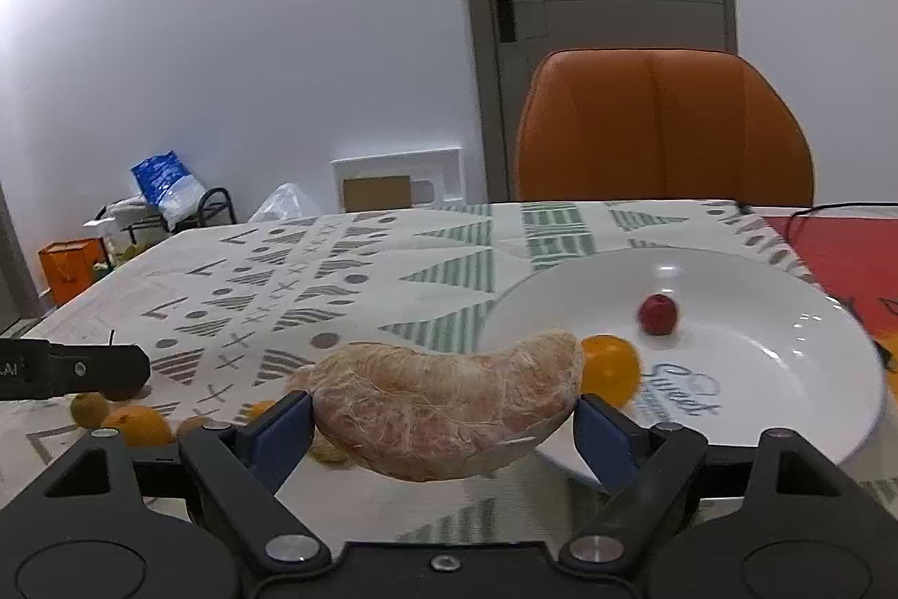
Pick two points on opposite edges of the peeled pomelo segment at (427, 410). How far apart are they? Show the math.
True size ≈ 6.9 cm
Opposite edges: (315, 417), (575, 401)
Apparent size = √((575 − 315)² + (417 − 401)²) = 260 px
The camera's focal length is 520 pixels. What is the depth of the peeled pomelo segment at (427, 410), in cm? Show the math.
Distance from the camera = focal length × true size ÷ apparent size = 520 × 6.9 ÷ 260 = 13.8 cm
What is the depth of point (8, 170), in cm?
193.3
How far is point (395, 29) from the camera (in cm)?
158.1
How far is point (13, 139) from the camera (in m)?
1.933
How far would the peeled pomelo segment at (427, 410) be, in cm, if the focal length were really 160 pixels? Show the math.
Distance from the camera = focal length × true size ÷ apparent size = 160 × 6.9 ÷ 260 = 4.2 cm
